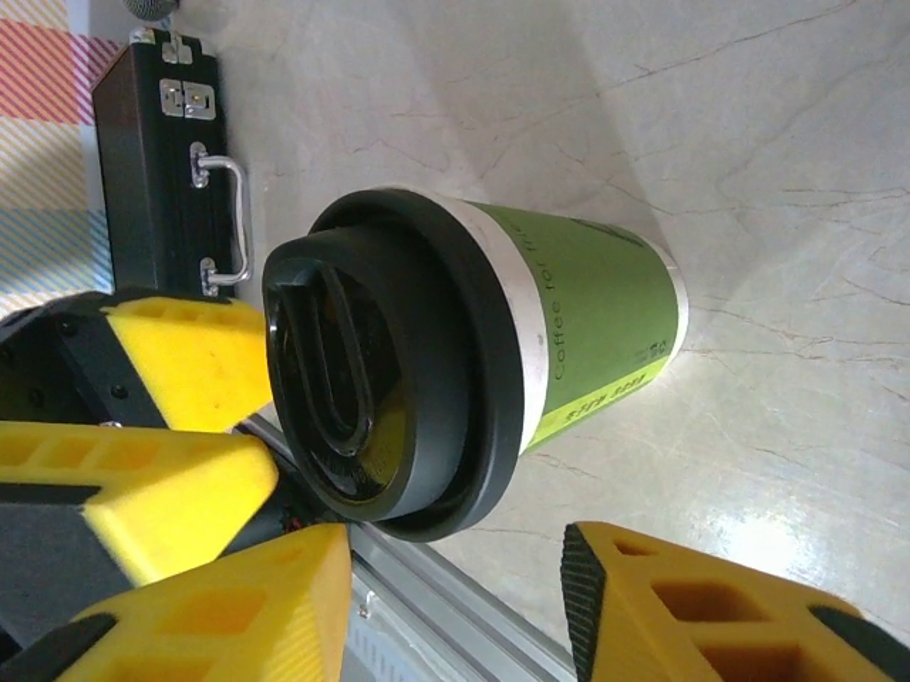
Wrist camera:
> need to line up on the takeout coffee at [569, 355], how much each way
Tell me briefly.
Translate 27 mm to the right and 11 mm up.
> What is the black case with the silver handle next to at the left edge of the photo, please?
The black case is next to a colourful checked cloth-like surface.
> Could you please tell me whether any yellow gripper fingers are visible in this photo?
Yes, several are visible.
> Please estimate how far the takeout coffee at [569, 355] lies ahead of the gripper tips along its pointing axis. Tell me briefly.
Around 50 mm forward.
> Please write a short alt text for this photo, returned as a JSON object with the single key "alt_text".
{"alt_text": "A green paper coffee cup with a black lid on a pale marbled surface, with yellow robot gripper fingers nearby and a black case in the background."}
